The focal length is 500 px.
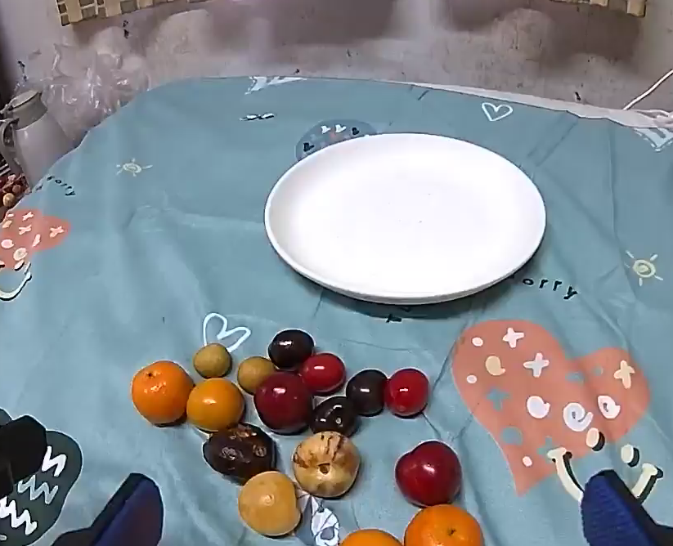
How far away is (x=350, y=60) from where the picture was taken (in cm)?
117.8

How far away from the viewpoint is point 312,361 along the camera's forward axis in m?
0.346

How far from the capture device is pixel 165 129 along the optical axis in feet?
2.244

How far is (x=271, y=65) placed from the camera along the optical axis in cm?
123.5

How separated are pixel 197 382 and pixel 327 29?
3.377 feet

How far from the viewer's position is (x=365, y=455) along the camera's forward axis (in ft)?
1.013

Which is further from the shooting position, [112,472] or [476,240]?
[476,240]

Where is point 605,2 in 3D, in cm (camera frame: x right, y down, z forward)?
(51.5, -56.1, 79.5)

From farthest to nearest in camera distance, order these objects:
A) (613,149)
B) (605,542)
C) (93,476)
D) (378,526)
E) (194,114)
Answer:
(194,114)
(613,149)
(93,476)
(378,526)
(605,542)

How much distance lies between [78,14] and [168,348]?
1.236m

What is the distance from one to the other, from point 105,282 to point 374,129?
35.5cm

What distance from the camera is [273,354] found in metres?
0.356

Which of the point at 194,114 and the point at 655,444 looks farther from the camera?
the point at 194,114

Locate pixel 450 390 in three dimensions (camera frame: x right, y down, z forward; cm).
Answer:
(7.9, 8.1, 33.6)

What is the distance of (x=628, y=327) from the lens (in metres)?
0.349

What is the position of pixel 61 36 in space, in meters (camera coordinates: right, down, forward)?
(-0.858, -0.758, 1.272)

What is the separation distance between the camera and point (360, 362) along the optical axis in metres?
0.365

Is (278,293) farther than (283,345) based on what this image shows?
Yes

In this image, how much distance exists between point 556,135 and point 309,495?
0.518 m

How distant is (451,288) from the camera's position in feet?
1.201

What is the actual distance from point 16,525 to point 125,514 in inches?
11.95

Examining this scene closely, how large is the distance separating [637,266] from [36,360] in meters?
0.552

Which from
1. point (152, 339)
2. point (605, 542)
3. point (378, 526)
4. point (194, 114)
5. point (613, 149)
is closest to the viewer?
point (605, 542)
